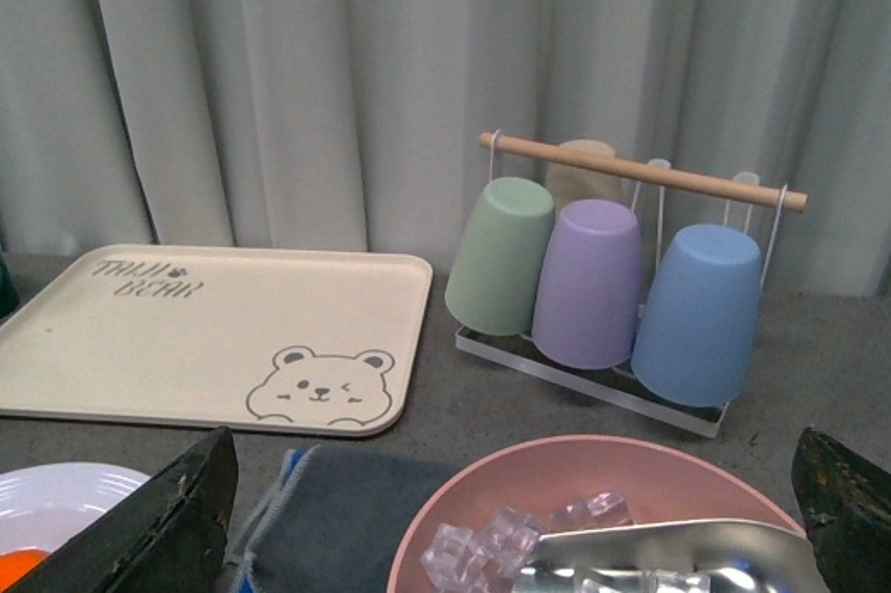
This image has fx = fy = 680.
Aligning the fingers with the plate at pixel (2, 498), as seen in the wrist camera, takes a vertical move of 10.1 inches down.
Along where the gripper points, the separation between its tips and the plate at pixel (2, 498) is 8.9 inches.
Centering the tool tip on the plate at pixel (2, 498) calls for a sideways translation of 11.4 inches to the left.
